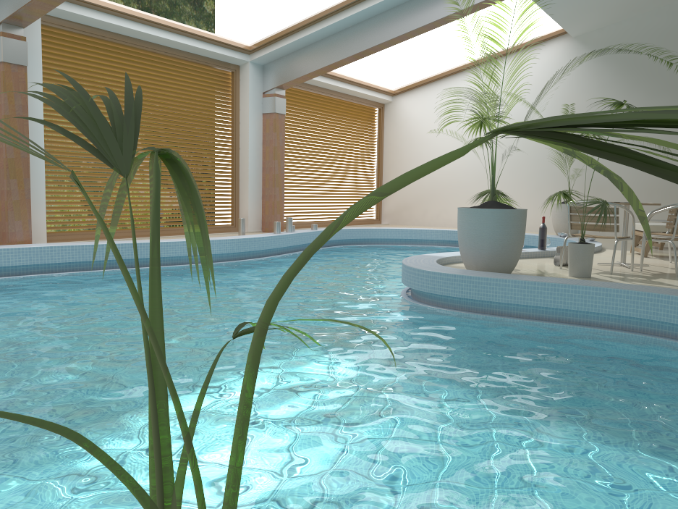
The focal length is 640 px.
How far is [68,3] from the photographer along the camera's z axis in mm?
8514

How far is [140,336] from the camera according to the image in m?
4.46

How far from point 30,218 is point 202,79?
175 inches

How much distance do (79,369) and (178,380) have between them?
2.05ft

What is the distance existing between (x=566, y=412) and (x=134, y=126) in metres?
3.01

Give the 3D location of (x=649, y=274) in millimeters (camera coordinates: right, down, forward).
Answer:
(3165, 207, 6489)

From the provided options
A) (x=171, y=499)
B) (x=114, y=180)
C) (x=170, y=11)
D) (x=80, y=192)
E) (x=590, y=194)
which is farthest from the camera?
(x=170, y=11)

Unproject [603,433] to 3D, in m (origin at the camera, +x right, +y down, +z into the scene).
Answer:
(1.15, 0.78, 2.77)

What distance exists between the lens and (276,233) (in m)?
10.4

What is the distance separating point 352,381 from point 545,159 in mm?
11765

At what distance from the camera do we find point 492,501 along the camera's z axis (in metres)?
2.13

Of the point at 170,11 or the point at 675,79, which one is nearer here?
the point at 675,79

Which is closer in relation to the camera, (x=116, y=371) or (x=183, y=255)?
(x=116, y=371)

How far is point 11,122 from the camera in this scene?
768 centimetres

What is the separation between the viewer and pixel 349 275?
7995 millimetres

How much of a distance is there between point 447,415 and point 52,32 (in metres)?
8.27

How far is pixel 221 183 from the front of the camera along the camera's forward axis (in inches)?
464

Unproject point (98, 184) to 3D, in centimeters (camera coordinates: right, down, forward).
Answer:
(-359, -104, 966)

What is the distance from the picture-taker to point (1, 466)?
2.35 meters

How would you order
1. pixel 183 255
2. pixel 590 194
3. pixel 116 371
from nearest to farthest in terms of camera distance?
1. pixel 116 371
2. pixel 183 255
3. pixel 590 194

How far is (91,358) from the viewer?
387cm

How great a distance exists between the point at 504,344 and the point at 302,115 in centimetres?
1022

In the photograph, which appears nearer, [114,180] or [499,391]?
[114,180]
